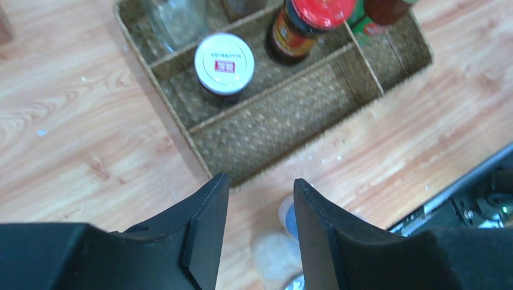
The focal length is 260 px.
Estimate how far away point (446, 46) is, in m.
0.442
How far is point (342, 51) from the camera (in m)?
0.336
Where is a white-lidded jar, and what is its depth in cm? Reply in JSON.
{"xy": [223, 57], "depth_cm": 26.7}
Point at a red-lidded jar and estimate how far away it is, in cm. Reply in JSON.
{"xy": [308, 18], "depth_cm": 24.7}
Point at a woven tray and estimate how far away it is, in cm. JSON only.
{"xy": [300, 98], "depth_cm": 38.5}
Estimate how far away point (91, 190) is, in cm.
32.8
